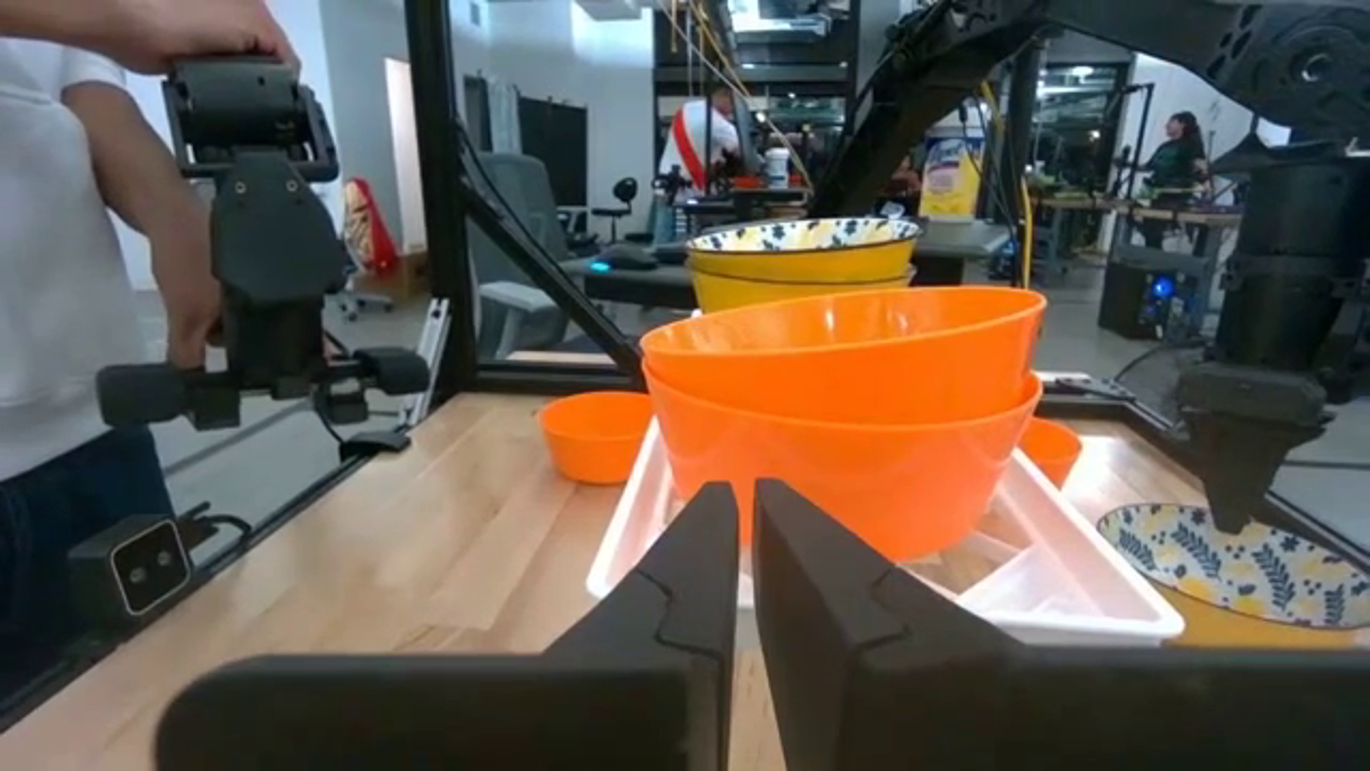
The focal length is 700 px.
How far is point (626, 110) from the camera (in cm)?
570.3
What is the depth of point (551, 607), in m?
0.412
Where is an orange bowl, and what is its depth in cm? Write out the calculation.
Position in the image: (902, 480)
Edges: (670, 459), (1002, 469)
Span in pixels = √((1002 − 670)² + (469 − 459)²) = 332 px
True span ≈ 8.6 cm
Depth = focal length × true span ÷ span in pixels = 700 × 8.6 ÷ 332 = 18.1 cm
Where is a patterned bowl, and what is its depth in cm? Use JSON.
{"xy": [1268, 592], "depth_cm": 39.0}
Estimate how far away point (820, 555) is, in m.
0.077
